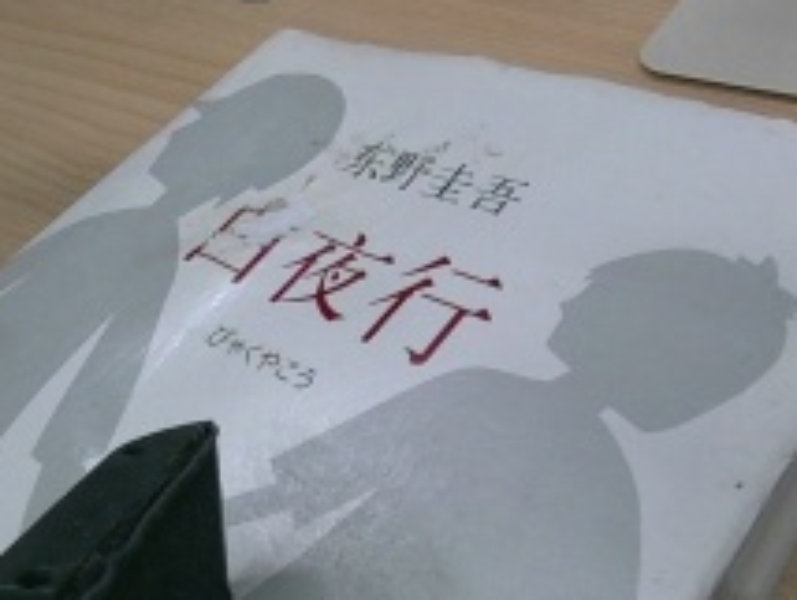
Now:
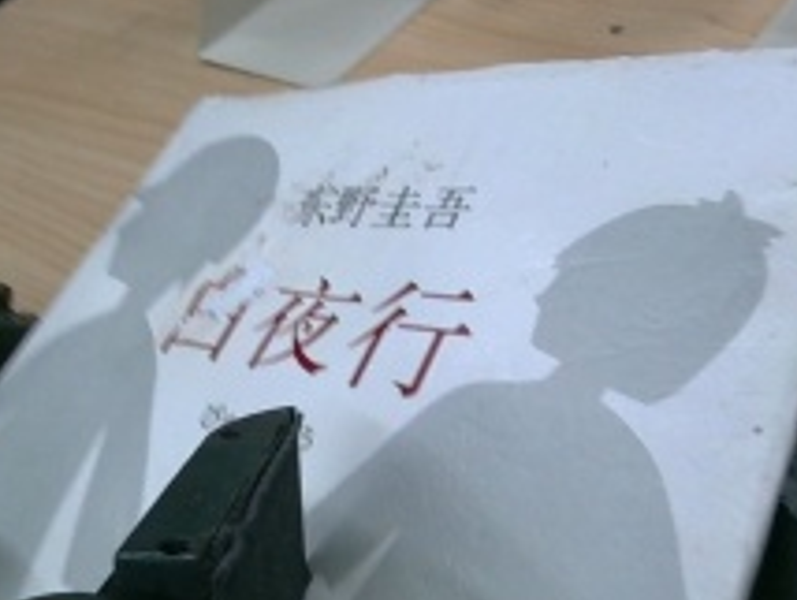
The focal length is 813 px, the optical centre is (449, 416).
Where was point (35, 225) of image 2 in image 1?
out of view
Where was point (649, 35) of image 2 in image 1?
out of view
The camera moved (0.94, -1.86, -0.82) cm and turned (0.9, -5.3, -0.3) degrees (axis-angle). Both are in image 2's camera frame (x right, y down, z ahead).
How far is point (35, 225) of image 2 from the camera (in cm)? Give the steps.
In image 1: out of view, so can't triangulate
Depth ≈ 30.6 cm
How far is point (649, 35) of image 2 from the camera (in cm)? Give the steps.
In image 1: out of view, so can't triangulate
Depth ≈ 25.7 cm
